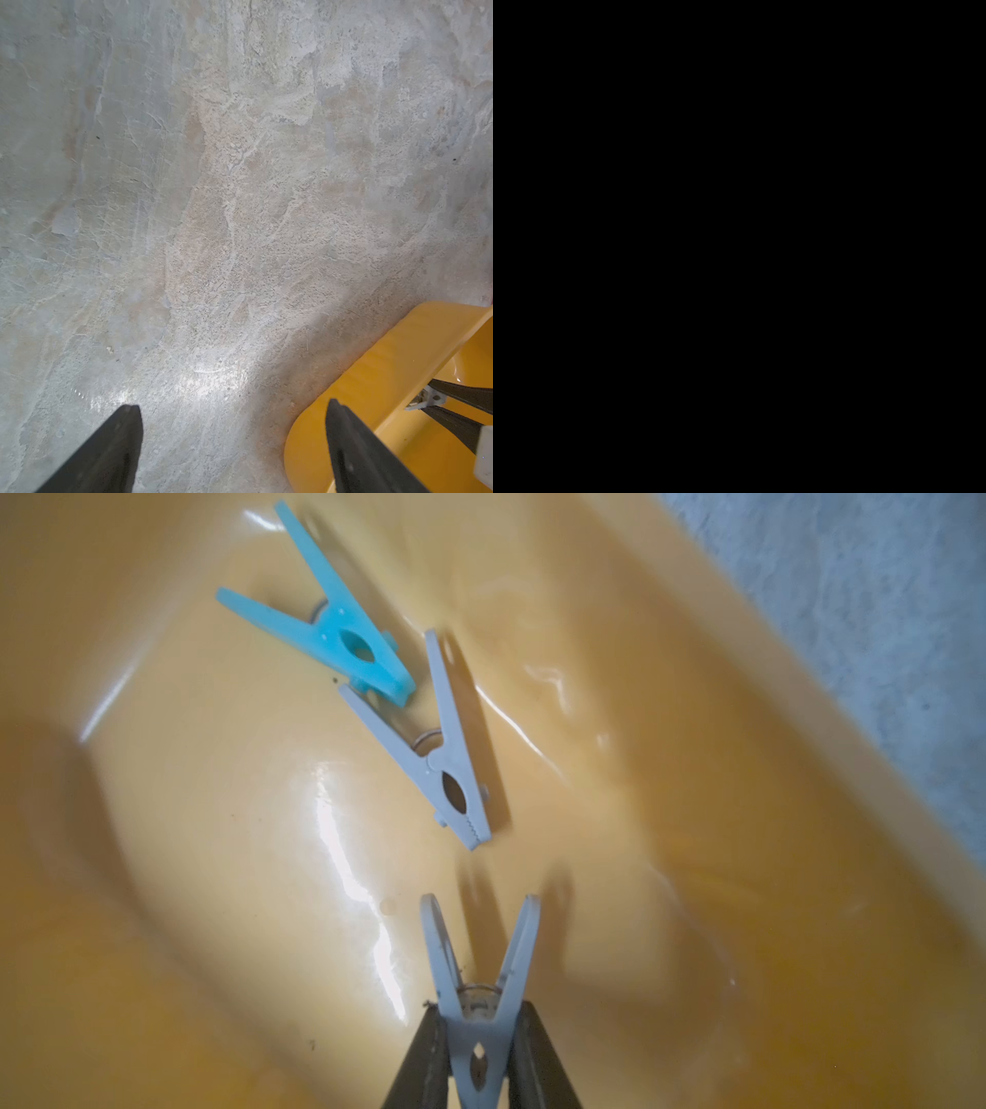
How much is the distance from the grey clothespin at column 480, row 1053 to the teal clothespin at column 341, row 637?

approximately 10.6 cm

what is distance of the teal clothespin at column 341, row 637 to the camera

approximately 9.5 cm

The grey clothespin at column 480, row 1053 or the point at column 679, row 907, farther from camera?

the point at column 679, row 907

